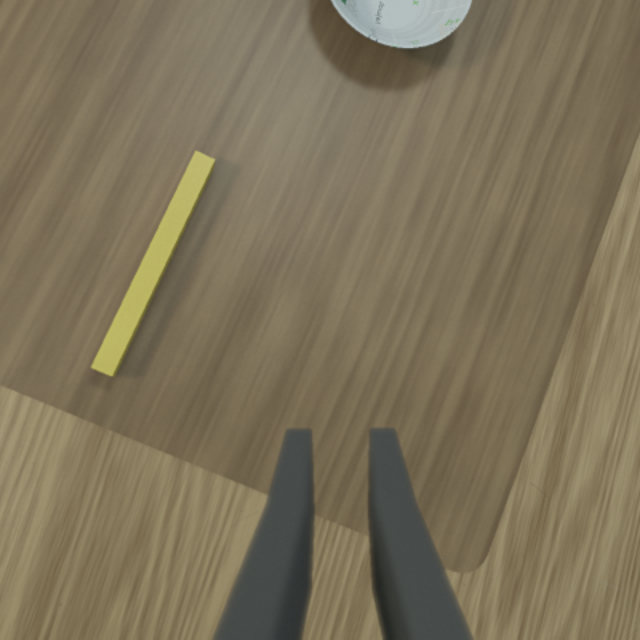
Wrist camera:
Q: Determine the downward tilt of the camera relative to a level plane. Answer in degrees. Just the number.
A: 78
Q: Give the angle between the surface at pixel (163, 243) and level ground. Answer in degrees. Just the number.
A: 0
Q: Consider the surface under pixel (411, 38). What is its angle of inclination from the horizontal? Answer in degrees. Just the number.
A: 47
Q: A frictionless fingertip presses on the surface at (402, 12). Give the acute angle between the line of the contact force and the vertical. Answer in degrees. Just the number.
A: 0
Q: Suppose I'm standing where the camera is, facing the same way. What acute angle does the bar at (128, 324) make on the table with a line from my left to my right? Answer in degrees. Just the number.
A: 67
